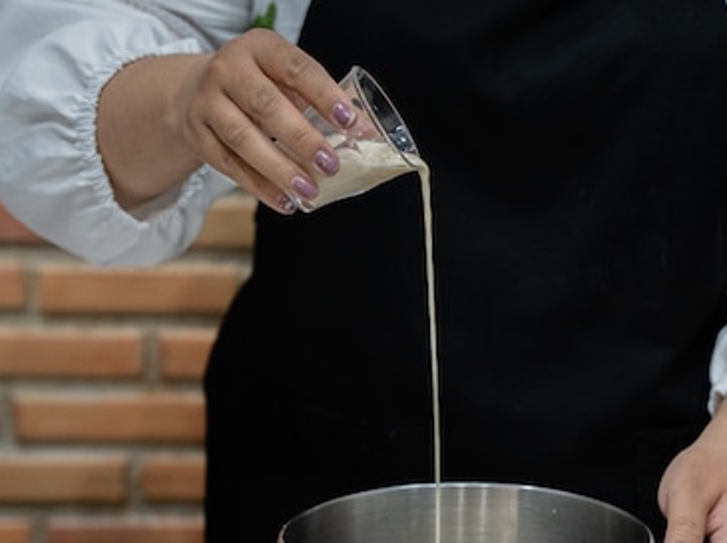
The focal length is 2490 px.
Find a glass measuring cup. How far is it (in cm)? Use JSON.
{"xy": [363, 144], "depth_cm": 157.2}
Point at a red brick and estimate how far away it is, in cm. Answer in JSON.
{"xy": [26, 478], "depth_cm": 251.8}
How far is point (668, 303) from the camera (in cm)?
194.8
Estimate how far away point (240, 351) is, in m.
2.07
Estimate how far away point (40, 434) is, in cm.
251.2
